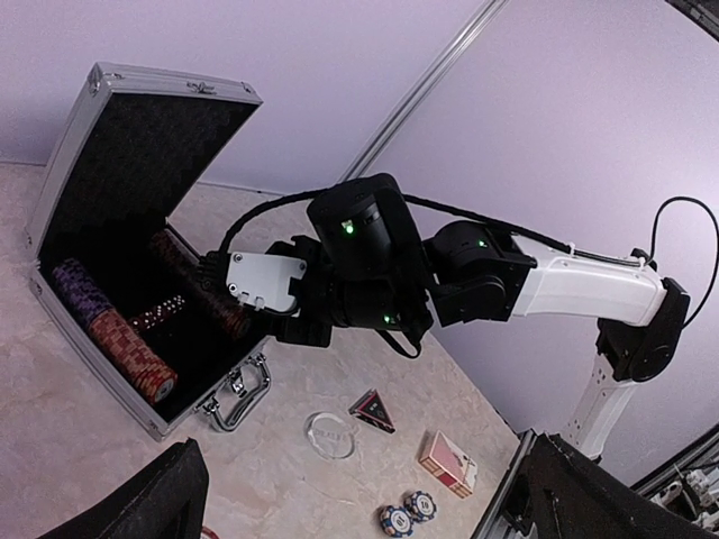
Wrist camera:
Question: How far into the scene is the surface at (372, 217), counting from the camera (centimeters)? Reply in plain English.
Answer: The surface at (372, 217) appears at a camera distance of 27.2 centimeters.

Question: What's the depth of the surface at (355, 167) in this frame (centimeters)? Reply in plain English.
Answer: From where the picture was taken, the surface at (355, 167) is about 97.4 centimeters away.

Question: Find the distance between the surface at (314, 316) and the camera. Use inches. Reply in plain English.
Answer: Looking through the camera, the surface at (314, 316) is about 13.9 inches away.

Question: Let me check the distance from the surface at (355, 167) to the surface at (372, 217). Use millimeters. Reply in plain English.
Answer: The distance from the surface at (355, 167) to the surface at (372, 217) is 736 millimeters.

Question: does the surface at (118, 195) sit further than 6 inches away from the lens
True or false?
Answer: true

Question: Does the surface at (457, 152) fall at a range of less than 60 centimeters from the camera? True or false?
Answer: false

